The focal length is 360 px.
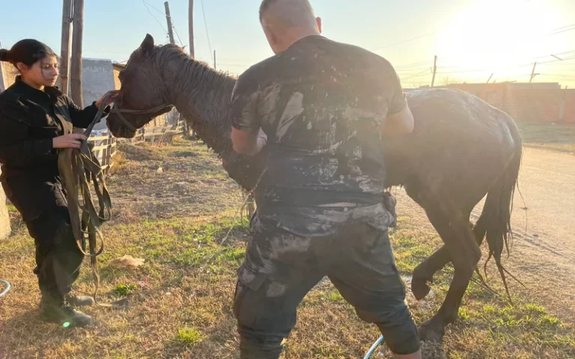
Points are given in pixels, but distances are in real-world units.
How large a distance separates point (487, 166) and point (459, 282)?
0.99 metres

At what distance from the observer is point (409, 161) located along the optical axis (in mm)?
2887

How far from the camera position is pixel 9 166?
104 inches

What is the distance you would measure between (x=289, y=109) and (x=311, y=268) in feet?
2.36

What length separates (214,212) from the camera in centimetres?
631

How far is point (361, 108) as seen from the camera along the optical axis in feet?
4.98

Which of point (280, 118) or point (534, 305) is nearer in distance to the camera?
point (280, 118)

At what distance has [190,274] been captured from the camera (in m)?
3.88

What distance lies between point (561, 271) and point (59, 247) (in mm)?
4869

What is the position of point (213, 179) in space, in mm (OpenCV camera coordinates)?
(-1838, 9, 8789)

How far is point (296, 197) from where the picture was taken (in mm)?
1504

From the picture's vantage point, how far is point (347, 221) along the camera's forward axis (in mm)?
1528

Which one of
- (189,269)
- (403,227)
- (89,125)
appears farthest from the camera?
(403,227)

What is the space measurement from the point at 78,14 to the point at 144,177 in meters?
4.43

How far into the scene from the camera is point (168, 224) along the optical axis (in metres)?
5.51

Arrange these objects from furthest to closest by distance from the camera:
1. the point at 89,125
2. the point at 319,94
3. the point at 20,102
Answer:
the point at 89,125, the point at 20,102, the point at 319,94

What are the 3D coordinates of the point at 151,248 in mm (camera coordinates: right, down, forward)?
(-1749, 892, 4586)

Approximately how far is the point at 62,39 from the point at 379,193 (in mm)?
5374

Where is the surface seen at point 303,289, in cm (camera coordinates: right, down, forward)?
(8, 51, 167)

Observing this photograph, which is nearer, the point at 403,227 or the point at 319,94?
the point at 319,94

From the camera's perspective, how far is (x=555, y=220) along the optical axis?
221 inches

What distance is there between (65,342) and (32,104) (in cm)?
183
